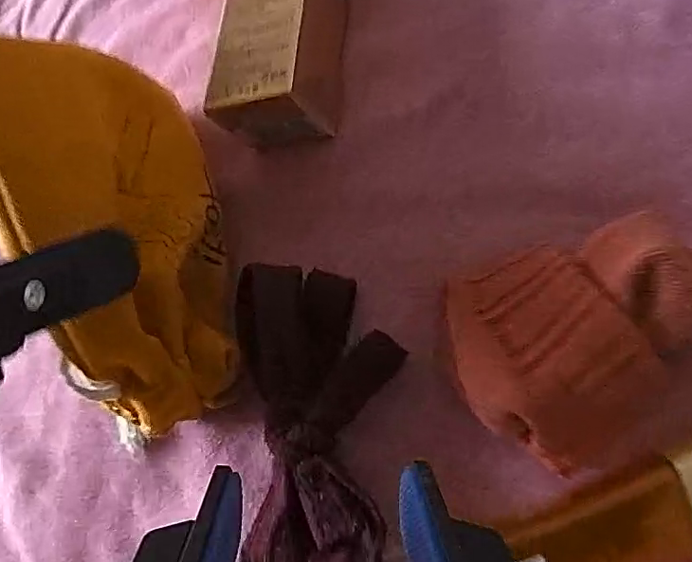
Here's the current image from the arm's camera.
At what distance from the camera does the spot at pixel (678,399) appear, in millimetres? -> I'd say 144 millimetres.
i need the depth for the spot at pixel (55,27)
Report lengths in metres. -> 0.315 metres.
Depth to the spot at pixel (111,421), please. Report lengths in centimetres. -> About 21.8 centimetres from the camera.
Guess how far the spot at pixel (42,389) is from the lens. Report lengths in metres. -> The depth is 0.239 metres.
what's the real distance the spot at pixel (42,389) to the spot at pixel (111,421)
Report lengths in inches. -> roughly 2.0 inches
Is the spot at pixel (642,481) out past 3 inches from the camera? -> Yes
